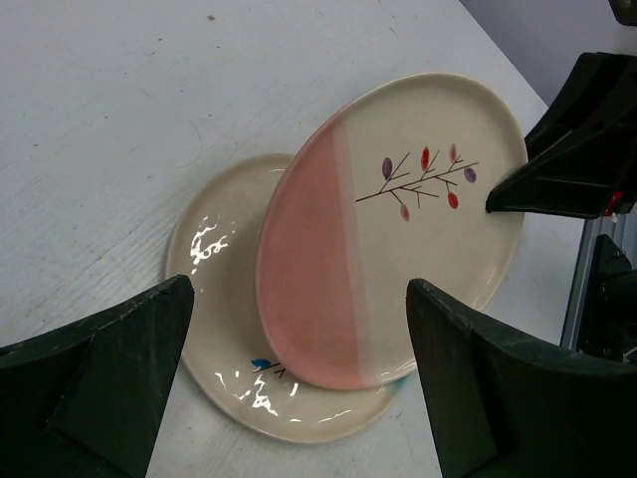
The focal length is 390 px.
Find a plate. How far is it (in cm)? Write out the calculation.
Location: (376, 206)
Endpoints: (267, 337), (512, 117)
Size in the image = √((512 − 267)² + (337 − 117)²) = 329 px
Actual size ≈ 20.2 cm
Depth = focal length × actual size ÷ size in the image = 390 × 20.2 ÷ 329 = 23.9 cm
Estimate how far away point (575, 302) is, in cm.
46.8
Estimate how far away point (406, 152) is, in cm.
22.3
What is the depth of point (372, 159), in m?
0.213
